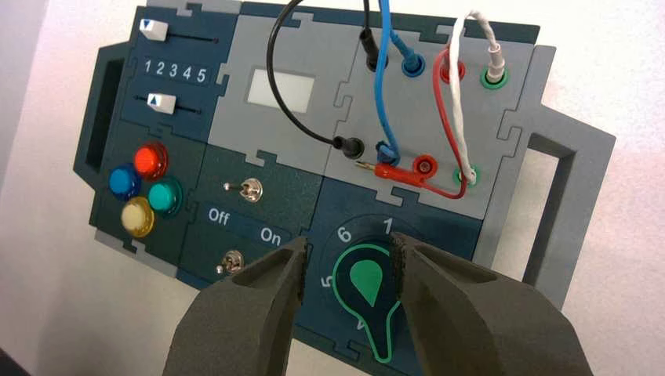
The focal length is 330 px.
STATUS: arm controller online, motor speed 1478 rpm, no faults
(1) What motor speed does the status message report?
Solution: 1478 rpm
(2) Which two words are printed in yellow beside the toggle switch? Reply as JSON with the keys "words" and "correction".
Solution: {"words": ["Off", "On"], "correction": "The words are printed in white, not yellow."}
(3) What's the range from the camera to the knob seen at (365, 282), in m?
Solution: ~0.18m
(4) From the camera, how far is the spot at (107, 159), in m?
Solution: ~0.30m
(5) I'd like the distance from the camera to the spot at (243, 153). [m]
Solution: ~0.25m
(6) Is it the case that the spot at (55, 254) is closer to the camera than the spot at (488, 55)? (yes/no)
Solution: no
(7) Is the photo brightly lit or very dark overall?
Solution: Brightly lit
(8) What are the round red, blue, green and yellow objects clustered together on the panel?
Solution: Push buttons
